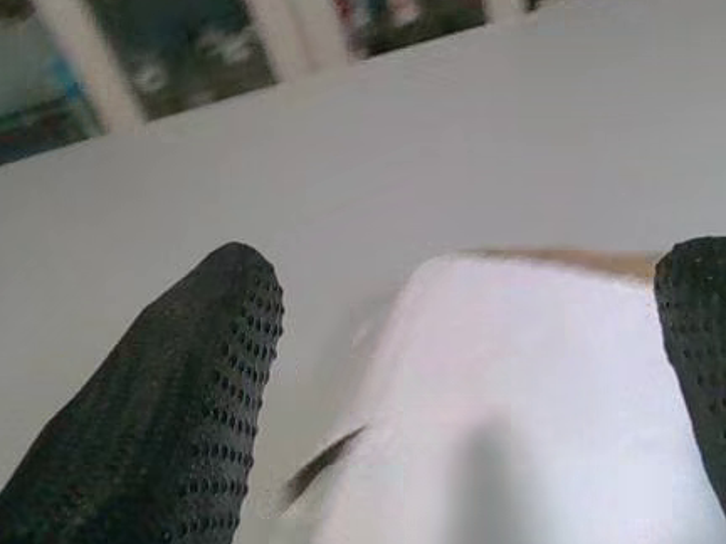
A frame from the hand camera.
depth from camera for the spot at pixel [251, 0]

Approximately 1004 mm.

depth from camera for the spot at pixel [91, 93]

Approximately 1065 mm.

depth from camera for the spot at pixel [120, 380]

Approximately 71 mm.

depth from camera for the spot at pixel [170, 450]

Approximately 65 mm.

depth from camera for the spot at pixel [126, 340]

Approximately 80 mm.

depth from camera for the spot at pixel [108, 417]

Approximately 67 mm.

